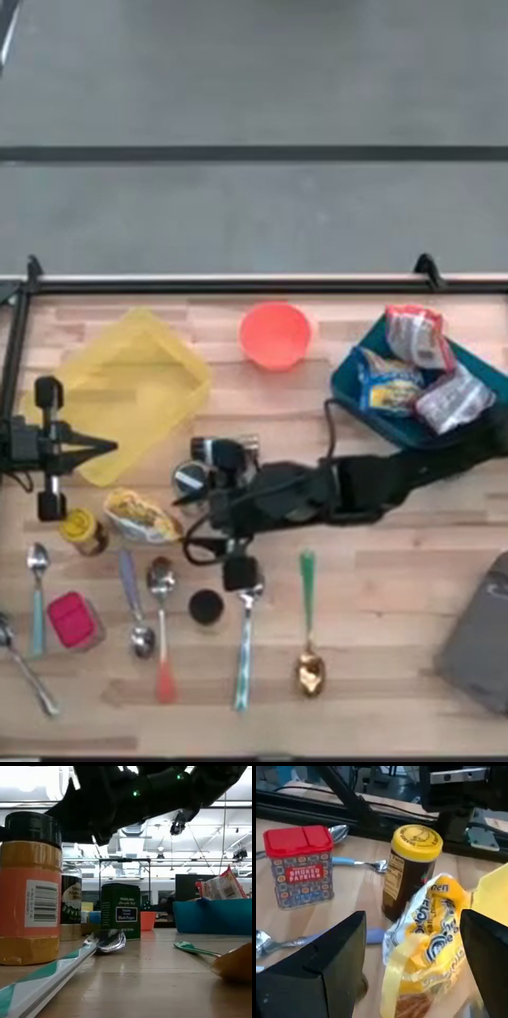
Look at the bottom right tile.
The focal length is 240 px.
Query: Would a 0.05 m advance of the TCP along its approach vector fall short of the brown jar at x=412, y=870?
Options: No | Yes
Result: Yes
